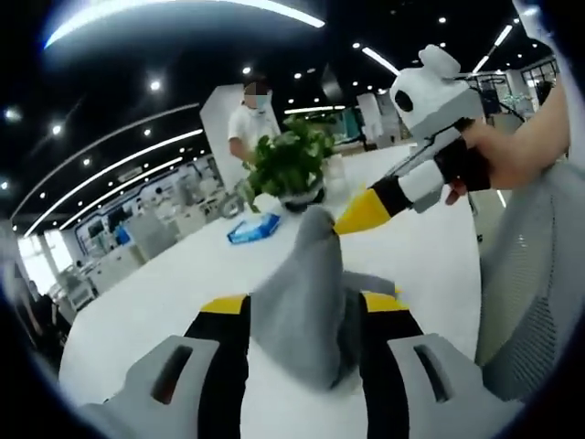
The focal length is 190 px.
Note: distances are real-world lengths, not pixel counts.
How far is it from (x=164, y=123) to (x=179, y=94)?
1.013 m

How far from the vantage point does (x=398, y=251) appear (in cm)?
30.6

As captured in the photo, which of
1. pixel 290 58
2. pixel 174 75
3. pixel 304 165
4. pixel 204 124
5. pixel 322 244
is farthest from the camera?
pixel 204 124

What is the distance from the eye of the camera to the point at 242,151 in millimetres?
1416

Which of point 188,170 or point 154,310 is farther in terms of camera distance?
point 188,170

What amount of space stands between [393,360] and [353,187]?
0.723 meters

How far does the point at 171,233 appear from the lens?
4.823ft

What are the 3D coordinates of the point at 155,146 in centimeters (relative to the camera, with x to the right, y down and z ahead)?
(-352.4, -161.4, 359.5)

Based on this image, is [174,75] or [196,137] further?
[196,137]

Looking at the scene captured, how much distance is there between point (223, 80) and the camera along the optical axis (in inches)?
112.96

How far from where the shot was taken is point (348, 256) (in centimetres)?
34.9

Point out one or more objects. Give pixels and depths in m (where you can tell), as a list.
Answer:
- grey towel (306, 302)
- white table (164, 293): 0.424 m

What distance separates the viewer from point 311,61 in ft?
10.862

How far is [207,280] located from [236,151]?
1.212m

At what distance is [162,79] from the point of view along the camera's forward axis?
187.8 centimetres

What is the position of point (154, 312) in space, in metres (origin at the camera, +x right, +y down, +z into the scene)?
(-0.373, 0.255, 0.342)

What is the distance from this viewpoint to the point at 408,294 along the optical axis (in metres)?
0.212

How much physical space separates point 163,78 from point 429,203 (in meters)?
3.486
